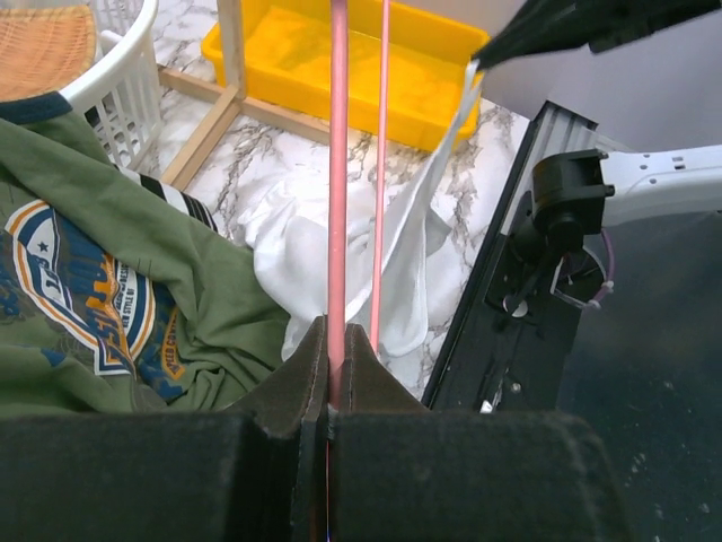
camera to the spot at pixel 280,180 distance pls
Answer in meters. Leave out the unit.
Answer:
0.556
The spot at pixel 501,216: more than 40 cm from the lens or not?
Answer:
Yes.
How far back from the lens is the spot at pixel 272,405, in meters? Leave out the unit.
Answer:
0.079
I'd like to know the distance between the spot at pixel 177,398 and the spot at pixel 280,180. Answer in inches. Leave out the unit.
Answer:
11.8
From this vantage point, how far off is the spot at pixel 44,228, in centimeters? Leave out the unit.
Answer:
31.6
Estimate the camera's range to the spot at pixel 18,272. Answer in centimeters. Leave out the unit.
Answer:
27.3
